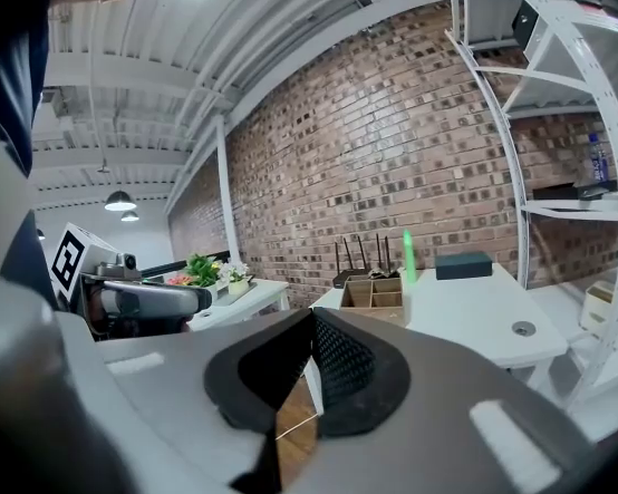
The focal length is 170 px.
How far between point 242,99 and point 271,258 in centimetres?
160.8

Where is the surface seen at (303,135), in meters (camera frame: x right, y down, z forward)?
(-0.040, -0.764, 1.007)

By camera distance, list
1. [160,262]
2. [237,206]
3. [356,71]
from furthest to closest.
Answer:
[160,262], [237,206], [356,71]

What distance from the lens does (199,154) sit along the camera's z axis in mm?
2020

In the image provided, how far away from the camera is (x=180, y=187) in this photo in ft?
9.570

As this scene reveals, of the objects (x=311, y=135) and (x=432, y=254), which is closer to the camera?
(x=432, y=254)

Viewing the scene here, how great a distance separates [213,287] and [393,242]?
99.3 centimetres

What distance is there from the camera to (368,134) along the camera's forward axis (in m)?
0.766

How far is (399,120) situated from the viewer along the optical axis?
64.7 cm

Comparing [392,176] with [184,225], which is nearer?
[392,176]

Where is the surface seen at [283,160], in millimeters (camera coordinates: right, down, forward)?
(-196, -654, 1164)

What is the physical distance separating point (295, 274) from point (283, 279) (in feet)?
0.507

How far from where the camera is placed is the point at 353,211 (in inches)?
36.97

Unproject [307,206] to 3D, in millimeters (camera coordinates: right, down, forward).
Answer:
(-13, -275, 1129)

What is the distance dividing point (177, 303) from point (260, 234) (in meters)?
1.436

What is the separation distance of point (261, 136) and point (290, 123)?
0.349 meters

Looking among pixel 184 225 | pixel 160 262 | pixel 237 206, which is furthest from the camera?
pixel 160 262

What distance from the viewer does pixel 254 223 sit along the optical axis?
1.544m

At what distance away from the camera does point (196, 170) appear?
88.34 inches

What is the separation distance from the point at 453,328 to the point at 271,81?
1883 mm

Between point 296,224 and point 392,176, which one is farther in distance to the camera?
point 296,224

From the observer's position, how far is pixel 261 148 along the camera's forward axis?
1280mm

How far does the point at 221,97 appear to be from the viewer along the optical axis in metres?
1.157
